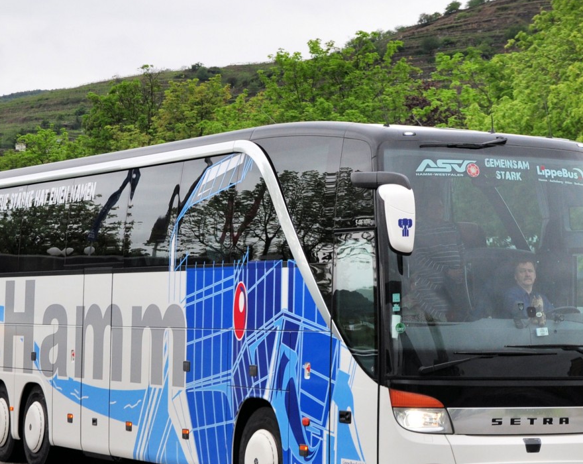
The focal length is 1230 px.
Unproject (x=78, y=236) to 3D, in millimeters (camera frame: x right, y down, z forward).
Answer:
(-2559, 61, 14884)

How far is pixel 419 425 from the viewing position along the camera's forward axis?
31.6ft

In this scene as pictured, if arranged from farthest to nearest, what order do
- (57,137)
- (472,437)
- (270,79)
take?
(57,137), (270,79), (472,437)

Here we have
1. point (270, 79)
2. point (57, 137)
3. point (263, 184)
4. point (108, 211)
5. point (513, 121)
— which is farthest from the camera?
point (57, 137)

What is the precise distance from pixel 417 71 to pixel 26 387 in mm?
32888

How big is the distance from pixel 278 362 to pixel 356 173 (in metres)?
2.13

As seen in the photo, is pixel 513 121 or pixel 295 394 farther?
pixel 513 121

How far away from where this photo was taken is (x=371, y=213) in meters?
10.2

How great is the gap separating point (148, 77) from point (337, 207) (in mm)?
69395

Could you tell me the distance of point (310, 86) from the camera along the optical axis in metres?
41.5

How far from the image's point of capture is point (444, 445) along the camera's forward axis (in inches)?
379

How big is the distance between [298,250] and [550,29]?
21606 millimetres

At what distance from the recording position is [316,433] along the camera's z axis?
10.4 meters

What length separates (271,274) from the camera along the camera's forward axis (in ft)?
36.7

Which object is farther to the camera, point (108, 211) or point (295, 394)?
point (108, 211)

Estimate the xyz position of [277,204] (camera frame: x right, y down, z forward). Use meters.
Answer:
(-0.13, -0.25, 11.20)

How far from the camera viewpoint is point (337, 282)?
10283 millimetres

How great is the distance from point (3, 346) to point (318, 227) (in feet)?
23.7

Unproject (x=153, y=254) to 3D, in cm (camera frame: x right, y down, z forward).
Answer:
(-148, 25, 1324)

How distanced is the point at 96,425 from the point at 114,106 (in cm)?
6474

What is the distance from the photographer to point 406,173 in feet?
33.5

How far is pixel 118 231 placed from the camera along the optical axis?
46.1ft
